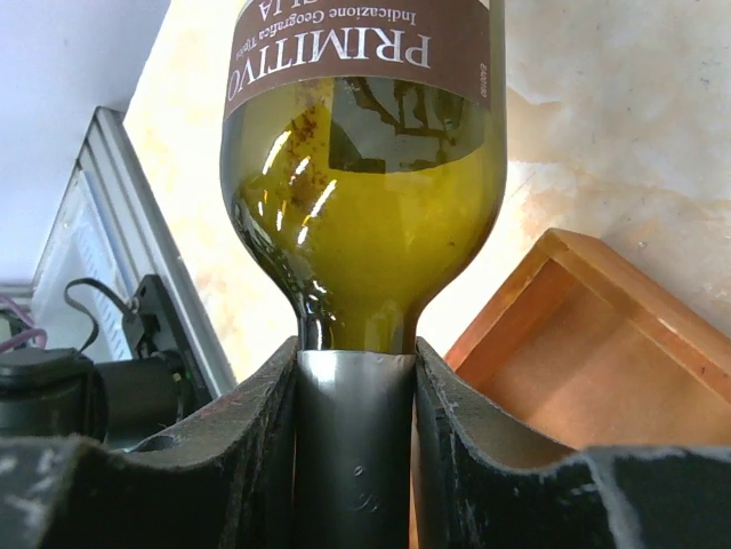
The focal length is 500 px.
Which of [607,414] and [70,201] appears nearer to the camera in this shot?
[607,414]

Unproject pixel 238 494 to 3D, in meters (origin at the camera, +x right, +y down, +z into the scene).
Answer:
(-0.018, 0.031, 0.069)

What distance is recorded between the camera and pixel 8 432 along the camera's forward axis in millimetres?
262

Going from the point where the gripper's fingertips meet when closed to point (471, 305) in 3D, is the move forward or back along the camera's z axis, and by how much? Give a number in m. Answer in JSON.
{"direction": "forward", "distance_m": 0.072}

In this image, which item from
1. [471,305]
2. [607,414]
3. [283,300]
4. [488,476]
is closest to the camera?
[488,476]

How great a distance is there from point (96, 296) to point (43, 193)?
0.153 m

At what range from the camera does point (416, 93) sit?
10.6cm

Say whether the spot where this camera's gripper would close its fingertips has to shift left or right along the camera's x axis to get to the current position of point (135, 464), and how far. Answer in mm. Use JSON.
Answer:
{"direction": "left", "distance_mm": 17}

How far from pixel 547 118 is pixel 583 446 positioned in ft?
0.423

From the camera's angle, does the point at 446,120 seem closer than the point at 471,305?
Yes

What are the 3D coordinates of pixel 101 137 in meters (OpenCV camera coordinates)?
(-0.268, -0.138, 0.501)

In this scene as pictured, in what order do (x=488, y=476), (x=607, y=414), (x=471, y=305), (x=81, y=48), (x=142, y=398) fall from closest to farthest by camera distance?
(x=488, y=476) < (x=607, y=414) < (x=471, y=305) < (x=142, y=398) < (x=81, y=48)

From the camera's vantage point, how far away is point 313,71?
10.6 cm

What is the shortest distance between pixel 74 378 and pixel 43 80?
0.315 meters

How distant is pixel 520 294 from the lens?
0.511 feet

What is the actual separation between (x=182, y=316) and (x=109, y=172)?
0.664 ft

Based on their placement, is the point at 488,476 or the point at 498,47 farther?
the point at 498,47

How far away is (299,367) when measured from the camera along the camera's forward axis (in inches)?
4.57

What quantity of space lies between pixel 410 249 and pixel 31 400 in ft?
0.863

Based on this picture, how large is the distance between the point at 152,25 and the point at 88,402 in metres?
0.350

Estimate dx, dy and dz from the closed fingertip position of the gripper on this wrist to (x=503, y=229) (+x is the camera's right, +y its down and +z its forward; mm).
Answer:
(61, -41, 62)

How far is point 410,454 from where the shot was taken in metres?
0.116

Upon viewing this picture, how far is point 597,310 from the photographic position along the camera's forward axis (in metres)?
0.180

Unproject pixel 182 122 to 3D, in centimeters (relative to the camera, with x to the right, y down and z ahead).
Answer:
(-14.6, -12.0, 39.4)

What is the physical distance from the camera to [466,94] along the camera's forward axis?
112 millimetres

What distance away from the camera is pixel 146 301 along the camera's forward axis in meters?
0.409

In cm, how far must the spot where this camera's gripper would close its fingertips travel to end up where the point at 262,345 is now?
18.8
